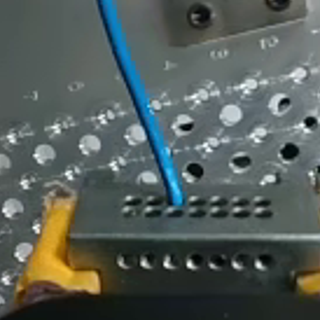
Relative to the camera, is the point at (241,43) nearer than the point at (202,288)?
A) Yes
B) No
B

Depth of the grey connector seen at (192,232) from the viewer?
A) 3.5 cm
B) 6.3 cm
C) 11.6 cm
C

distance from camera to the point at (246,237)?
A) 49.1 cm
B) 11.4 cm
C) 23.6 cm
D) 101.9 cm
B

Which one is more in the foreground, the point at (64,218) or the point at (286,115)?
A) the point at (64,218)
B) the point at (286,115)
A

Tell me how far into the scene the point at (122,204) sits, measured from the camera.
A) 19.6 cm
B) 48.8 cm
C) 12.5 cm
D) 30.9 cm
C

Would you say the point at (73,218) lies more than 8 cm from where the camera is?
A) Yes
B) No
A

